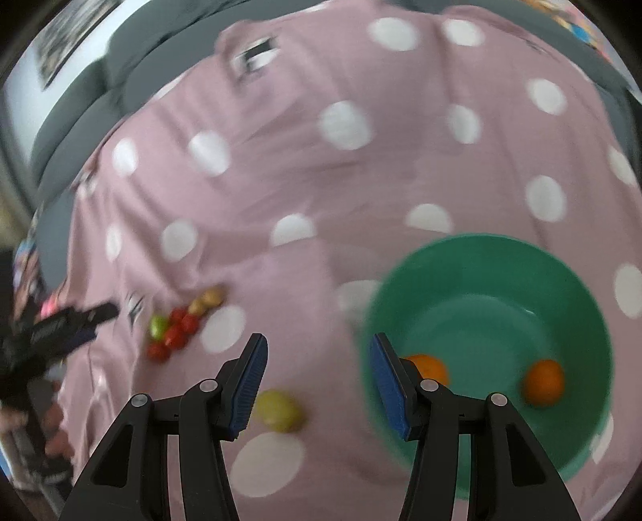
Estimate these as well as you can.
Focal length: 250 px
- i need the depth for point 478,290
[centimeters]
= 20.9
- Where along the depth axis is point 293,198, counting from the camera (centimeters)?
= 35.0
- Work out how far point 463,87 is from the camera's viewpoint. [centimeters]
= 26.2
